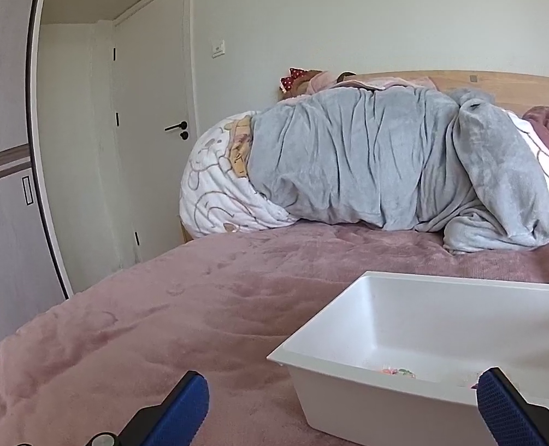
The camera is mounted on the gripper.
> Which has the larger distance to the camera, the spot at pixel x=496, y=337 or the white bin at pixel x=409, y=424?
The spot at pixel x=496, y=337.
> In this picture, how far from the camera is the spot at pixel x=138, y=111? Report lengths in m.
2.20 metres.
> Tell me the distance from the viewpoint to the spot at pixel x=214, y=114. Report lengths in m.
1.85 metres.
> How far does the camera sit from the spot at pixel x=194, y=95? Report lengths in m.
1.90 metres.
